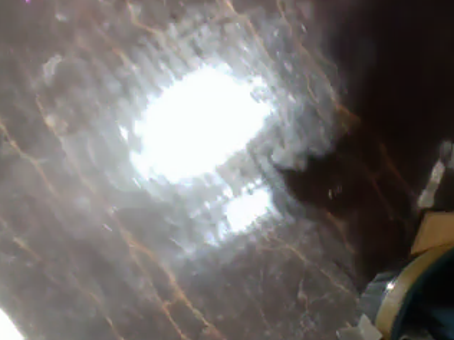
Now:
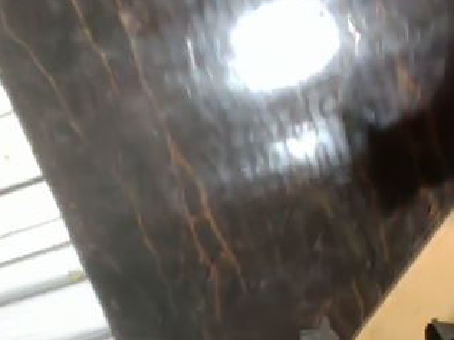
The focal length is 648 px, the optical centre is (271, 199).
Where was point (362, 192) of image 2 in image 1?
[331, 231]
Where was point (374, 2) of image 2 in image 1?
[296, 47]
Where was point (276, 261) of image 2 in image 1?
[263, 324]
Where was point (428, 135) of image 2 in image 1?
[380, 161]
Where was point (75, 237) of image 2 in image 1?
out of view
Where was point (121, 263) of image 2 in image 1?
out of view
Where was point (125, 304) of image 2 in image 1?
out of view
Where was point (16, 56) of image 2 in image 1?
out of view
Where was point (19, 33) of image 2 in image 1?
out of view
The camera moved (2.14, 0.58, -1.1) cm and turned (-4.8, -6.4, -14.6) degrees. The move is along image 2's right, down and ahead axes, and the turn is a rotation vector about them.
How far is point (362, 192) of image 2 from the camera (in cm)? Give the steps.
In image 1: (331, 231)
Lens distortion: small
With the camera's turn undone = (331, 231) rotated by (4.8, 6.4, 14.6) degrees = (401, 201)
Shift in x = 401 - 362 = 39 px
Pixels from centre = 401 - 271 = 130 px
Depth = (focal length × move right - pixels from centre × move ahead) / shift = (648 × 2.14 - 130 × (-1.1)) / 39 = (1386.72 - (-143)) / 39 = 1529.72 / 39 = 39.2 cm
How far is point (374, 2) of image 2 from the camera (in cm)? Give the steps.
In image 1: (296, 47)
Lens distortion: small
With the camera's turn undone = (296, 47) rotated by (4.8, 6.4, 14.6) degrees = (416, 8)
Shift in x = 416 - 374 = 42 px
Pixels from centre = 416 - 271 = 145 px
Depth = (focal length × move right - pixels from centre × move ahead) / shift = (648 × 2.14 - 145 × (-1.1)) / 42 = (1386.72 - (-159.5)) / 42 = 1546.22 / 42 = 36.8 cm
